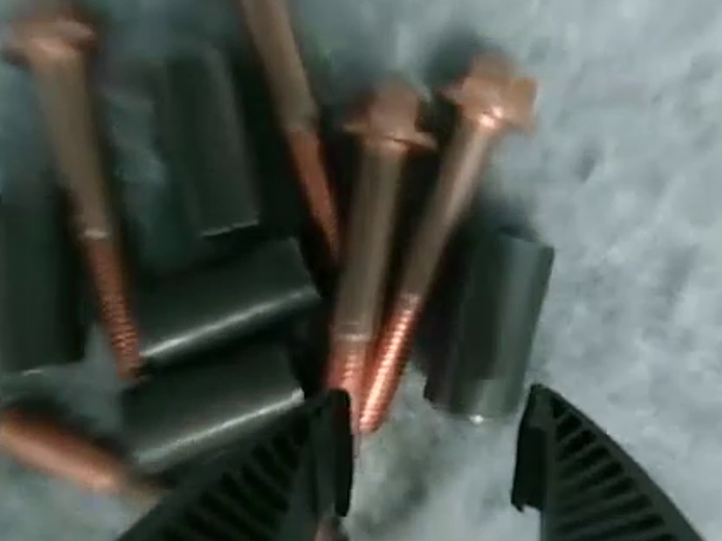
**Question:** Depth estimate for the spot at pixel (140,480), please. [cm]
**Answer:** 15

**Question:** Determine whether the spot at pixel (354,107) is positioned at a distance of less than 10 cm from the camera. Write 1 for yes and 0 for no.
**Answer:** 0

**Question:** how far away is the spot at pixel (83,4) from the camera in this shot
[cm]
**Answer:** 16

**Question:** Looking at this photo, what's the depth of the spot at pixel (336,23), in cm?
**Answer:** 16

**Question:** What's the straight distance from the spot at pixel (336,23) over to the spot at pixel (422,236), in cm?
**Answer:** 5

